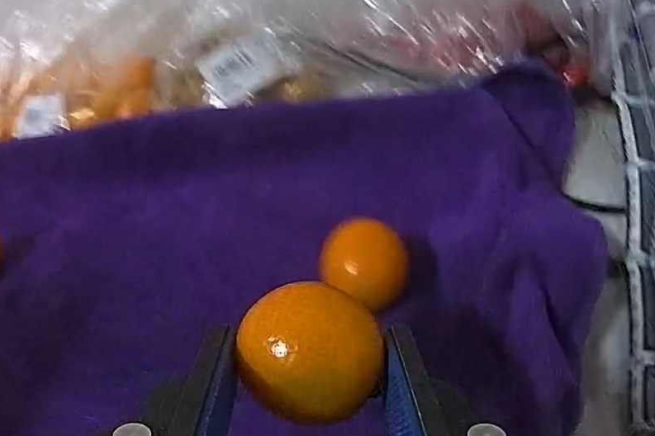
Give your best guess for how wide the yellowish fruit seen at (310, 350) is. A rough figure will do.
3 centimetres
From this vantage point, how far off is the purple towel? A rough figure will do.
24 centimetres
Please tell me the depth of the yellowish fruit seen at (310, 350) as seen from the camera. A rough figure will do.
10 centimetres
